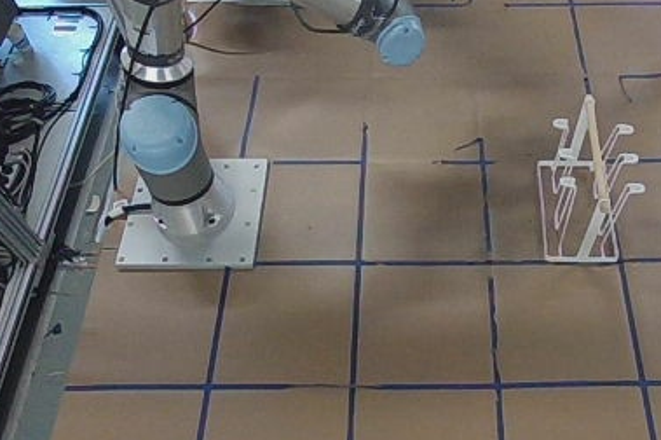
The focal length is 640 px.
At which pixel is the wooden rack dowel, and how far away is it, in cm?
(600, 189), 103.1 cm
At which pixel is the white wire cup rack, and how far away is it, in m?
(581, 205), 1.232 m
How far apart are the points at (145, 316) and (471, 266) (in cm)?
58.4
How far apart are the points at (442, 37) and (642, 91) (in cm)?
46.6
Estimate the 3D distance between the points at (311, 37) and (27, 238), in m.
1.125
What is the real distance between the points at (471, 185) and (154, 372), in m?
0.673
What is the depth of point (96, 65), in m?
2.349
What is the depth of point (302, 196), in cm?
125.5
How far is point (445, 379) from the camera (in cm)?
106.4
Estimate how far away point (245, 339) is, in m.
1.108
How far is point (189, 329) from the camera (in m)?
1.117
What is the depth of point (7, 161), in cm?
212.3
